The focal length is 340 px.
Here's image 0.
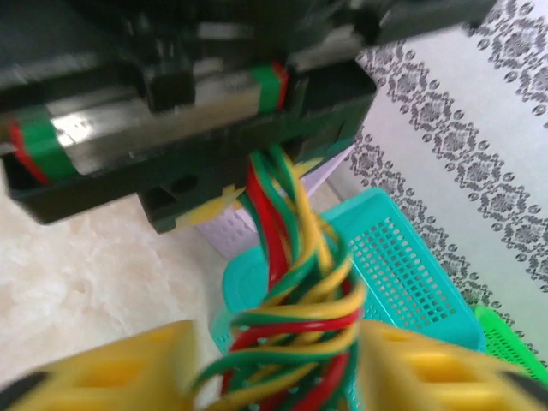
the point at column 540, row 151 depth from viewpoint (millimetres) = 471
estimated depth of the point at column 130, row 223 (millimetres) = 344
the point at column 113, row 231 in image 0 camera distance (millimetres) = 328
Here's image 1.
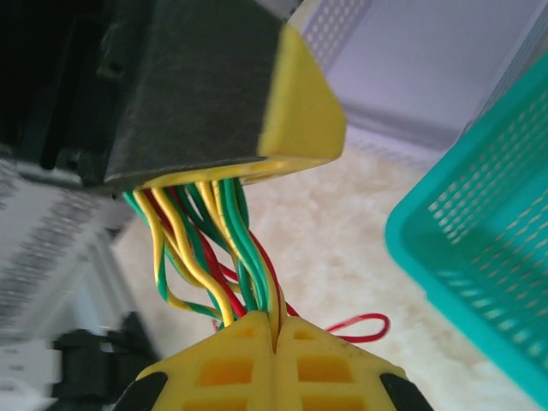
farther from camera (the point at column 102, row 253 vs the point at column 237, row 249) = point at column 102, row 253
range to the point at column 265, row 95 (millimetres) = 83
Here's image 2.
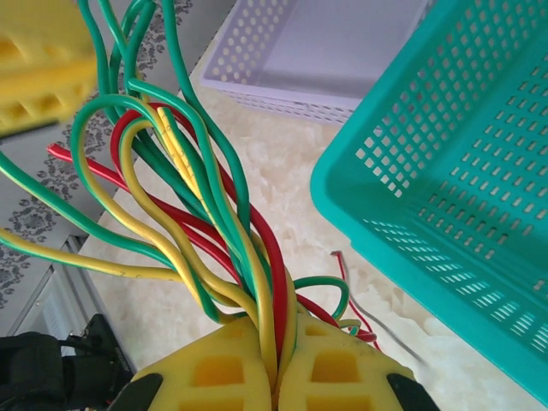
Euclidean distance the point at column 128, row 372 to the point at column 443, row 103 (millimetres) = 479
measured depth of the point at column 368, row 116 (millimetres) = 242
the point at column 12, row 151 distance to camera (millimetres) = 534
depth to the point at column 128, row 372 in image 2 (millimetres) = 441
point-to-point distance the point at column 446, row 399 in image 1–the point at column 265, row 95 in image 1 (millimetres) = 322
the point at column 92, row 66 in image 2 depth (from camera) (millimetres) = 133
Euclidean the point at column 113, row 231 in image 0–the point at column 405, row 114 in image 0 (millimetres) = 471
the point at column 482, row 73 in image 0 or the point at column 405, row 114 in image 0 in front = point at column 482, row 73 in image 0
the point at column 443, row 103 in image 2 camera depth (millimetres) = 274
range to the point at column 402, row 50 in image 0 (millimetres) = 527
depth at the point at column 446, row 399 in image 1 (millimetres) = 291
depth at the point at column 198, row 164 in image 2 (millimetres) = 86
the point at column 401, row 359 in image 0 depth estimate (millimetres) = 68
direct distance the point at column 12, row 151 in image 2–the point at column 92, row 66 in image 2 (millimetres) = 533
